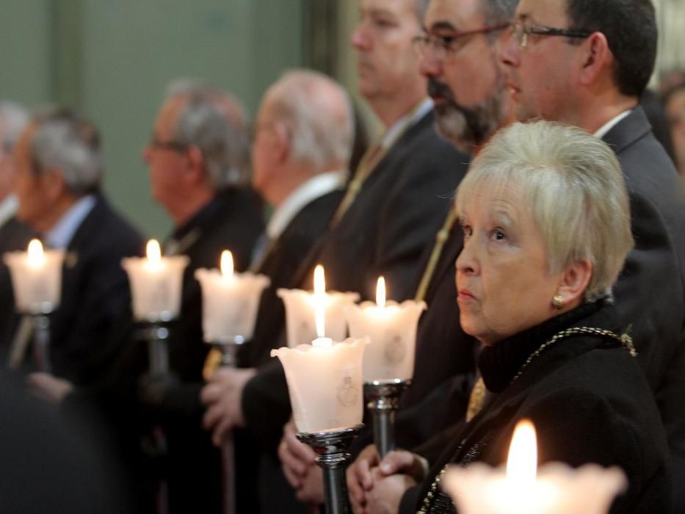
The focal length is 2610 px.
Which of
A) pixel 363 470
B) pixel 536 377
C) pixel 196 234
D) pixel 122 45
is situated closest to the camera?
pixel 536 377

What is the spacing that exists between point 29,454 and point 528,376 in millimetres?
2153

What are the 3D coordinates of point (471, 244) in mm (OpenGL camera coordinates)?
(226, 21, -4562)

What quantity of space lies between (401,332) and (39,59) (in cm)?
1183

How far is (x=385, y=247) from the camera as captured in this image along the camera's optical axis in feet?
23.2

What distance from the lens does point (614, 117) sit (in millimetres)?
5457

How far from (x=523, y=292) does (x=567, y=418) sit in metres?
0.41

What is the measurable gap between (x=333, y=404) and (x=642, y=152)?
1.20 meters

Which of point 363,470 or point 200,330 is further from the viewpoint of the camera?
point 200,330

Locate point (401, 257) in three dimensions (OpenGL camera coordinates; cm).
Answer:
(16, 0, -693)

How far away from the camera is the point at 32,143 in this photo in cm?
1230

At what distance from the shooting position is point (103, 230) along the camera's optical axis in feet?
39.0

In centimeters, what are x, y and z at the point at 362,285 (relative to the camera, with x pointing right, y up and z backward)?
(6, -8, -730)

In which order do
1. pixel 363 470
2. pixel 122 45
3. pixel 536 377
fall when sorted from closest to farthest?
1. pixel 536 377
2. pixel 363 470
3. pixel 122 45

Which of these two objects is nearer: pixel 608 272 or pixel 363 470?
pixel 608 272

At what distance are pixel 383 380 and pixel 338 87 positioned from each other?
5097 millimetres

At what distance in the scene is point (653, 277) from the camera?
5.05 metres

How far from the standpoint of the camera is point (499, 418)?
436 cm

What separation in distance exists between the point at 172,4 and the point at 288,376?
11.8 m

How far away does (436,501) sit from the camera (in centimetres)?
457

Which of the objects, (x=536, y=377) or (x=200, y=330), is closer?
(x=536, y=377)

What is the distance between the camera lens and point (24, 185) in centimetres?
1228

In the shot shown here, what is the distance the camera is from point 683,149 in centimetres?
976
